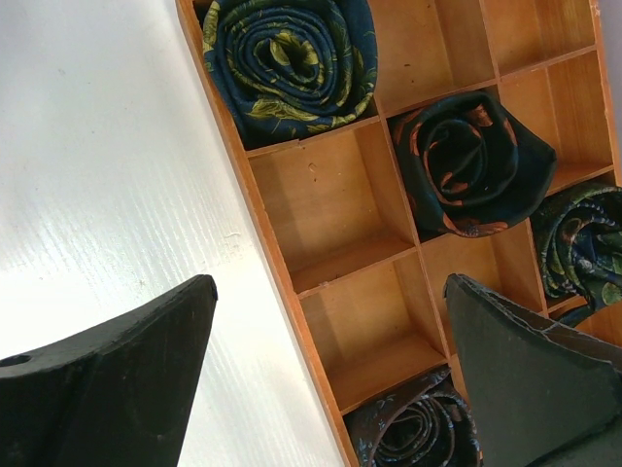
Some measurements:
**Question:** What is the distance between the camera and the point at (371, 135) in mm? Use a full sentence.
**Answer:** The picture puts the point at (371, 135) at a depth of 264 millimeters.

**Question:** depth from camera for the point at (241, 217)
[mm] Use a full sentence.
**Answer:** From where the picture was taken, the point at (241, 217) is about 281 millimeters away.

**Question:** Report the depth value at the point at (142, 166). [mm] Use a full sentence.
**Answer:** From the viewpoint of this photo, the point at (142, 166) is 262 millimeters away.

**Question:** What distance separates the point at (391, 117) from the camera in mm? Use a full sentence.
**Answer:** The point at (391, 117) appears at a camera distance of 245 millimeters.

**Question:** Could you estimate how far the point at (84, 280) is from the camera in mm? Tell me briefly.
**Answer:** The point at (84, 280) sits 263 millimeters from the camera.

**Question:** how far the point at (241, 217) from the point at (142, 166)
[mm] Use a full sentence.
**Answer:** Going straight from the point at (241, 217) to the point at (142, 166) covers 67 millimeters.

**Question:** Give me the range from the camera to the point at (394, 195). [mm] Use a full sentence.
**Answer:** Seen from the camera, the point at (394, 195) lies at a depth of 265 millimeters.

